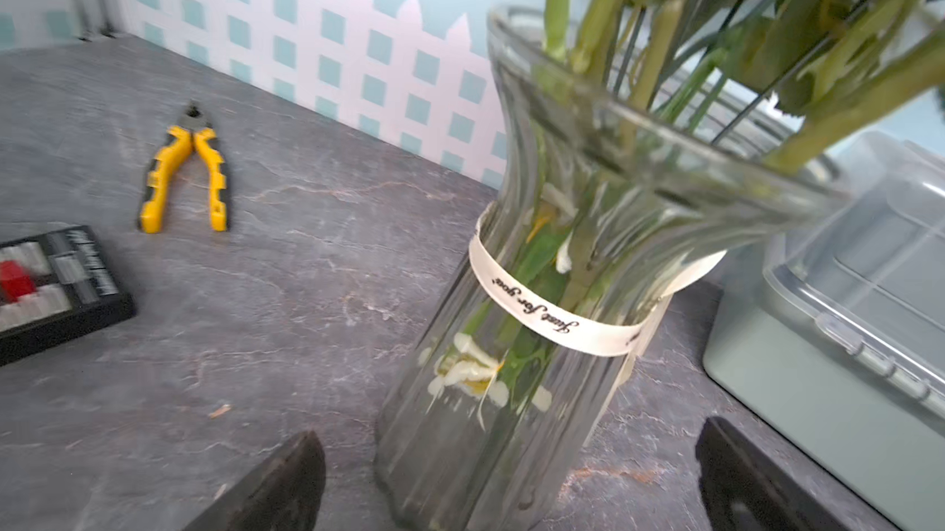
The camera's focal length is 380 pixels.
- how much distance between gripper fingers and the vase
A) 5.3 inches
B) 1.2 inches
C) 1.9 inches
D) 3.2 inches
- D
